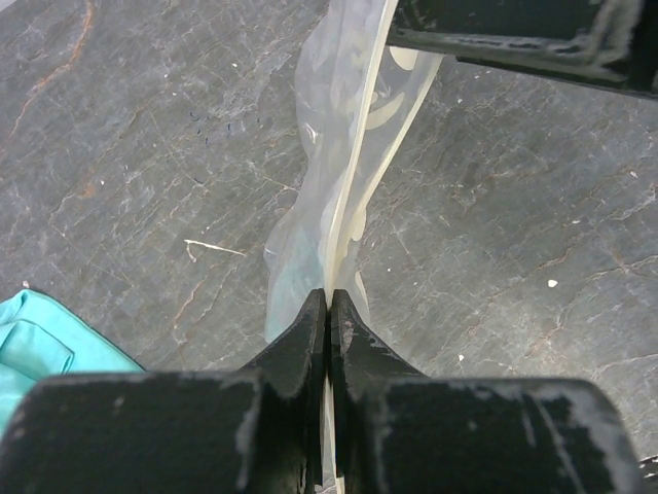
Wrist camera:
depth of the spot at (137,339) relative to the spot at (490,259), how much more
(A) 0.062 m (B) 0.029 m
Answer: (A)
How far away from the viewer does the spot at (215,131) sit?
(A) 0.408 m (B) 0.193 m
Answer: (A)
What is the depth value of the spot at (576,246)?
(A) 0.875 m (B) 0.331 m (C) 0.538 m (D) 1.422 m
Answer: (B)
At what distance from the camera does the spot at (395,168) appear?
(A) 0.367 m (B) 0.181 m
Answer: (A)
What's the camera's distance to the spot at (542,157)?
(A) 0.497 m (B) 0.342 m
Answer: (B)
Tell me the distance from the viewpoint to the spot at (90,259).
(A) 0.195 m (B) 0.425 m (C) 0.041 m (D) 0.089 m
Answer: (B)
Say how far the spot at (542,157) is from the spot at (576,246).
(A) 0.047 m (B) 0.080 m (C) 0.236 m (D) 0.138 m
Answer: (B)
